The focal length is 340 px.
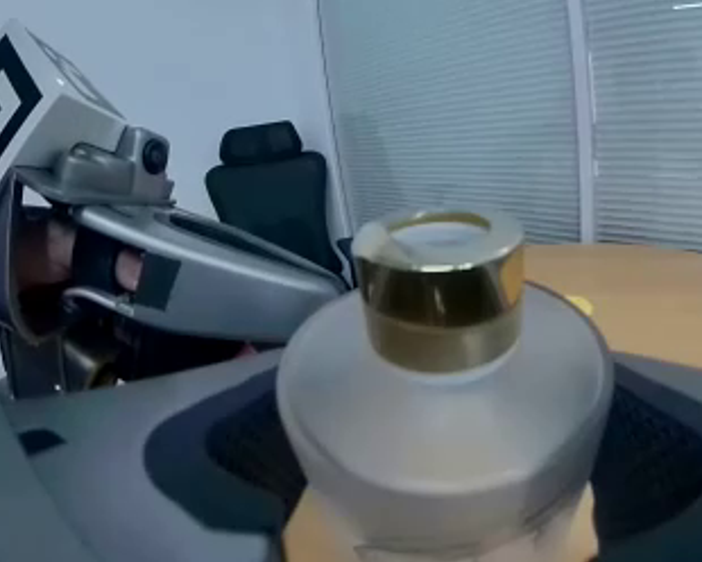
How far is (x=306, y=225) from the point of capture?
152.4 centimetres

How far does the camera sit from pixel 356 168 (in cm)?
141.3

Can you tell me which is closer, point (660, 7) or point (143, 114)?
point (660, 7)

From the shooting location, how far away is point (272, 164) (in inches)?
57.46

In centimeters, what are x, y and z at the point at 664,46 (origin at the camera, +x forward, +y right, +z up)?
(39.9, 64.6, 46.1)

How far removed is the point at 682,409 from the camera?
5.6 cm

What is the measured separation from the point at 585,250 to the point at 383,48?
0.953m

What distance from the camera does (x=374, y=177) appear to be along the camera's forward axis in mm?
1345

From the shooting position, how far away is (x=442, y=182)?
1.077 m

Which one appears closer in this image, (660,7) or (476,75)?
(660,7)

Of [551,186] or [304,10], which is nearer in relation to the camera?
[551,186]

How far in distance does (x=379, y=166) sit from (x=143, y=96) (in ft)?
3.340

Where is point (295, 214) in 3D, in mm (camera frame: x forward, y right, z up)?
(1509, -246, 281)

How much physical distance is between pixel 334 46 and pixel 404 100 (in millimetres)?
466

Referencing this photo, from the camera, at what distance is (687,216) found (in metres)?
0.533

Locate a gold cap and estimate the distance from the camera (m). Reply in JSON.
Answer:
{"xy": [440, 284], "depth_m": 0.061}

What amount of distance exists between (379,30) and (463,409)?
129.6cm

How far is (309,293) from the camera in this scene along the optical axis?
0.444ft
